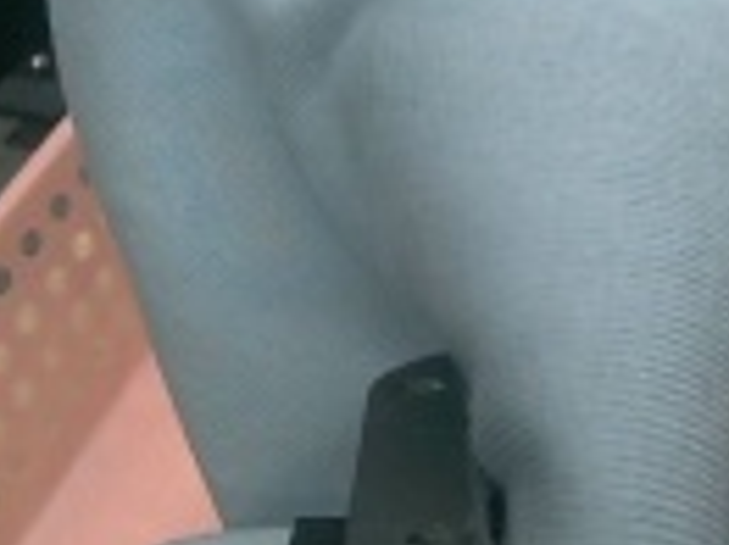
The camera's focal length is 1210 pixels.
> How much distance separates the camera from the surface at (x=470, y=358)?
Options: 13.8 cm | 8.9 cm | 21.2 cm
8.9 cm
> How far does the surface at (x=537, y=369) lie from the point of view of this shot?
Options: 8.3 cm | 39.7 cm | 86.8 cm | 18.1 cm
8.3 cm
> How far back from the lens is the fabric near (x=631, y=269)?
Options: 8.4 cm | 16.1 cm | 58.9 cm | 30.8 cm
8.4 cm
